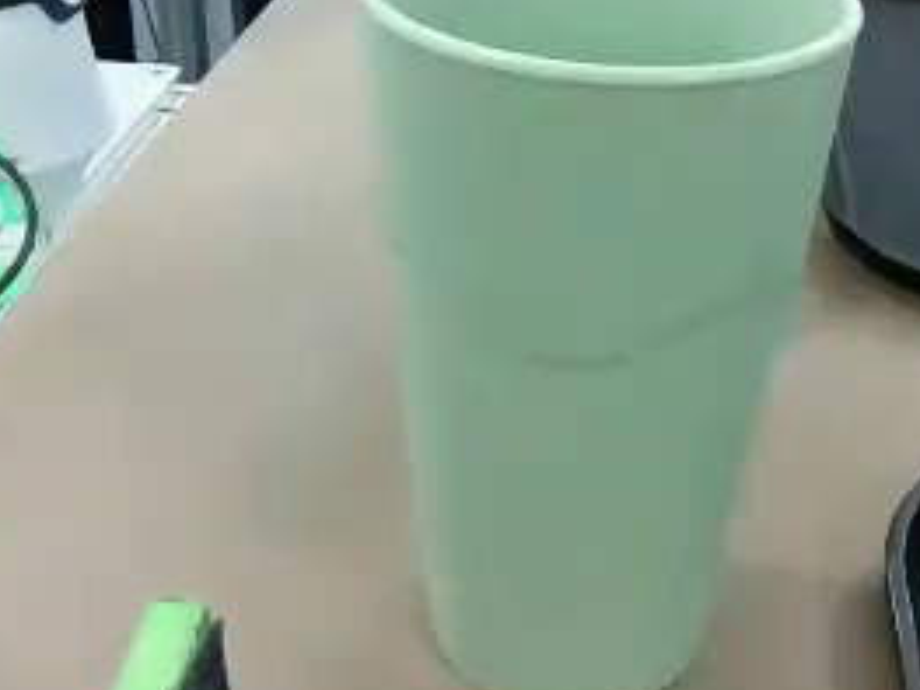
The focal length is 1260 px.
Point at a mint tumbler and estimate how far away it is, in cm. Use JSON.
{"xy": [603, 82], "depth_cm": 18.1}
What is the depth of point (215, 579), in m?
0.30
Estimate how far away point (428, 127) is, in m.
0.20
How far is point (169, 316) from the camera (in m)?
0.40
